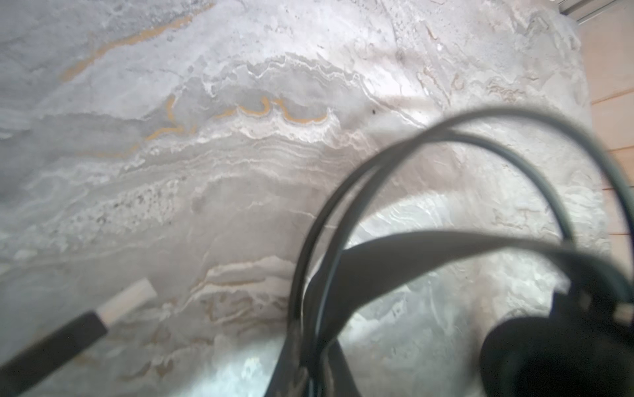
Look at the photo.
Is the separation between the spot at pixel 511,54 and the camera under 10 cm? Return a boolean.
false
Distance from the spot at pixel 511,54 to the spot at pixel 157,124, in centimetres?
31.7 cm or so.
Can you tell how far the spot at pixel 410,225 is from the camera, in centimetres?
It's roughly 15.1 cm from the lens.
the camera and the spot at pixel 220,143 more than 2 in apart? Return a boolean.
true
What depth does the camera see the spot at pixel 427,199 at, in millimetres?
I'd estimate 160 mm.
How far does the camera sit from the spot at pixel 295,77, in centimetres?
Maybe 12.1 cm.
